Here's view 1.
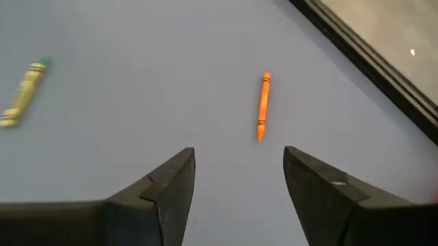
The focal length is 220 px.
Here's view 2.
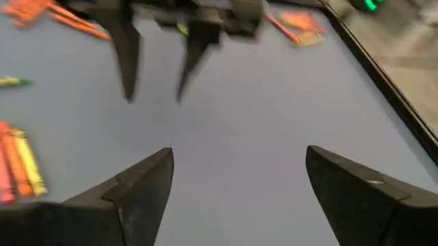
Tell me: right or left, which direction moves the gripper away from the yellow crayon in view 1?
Right.
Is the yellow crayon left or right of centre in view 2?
Left.
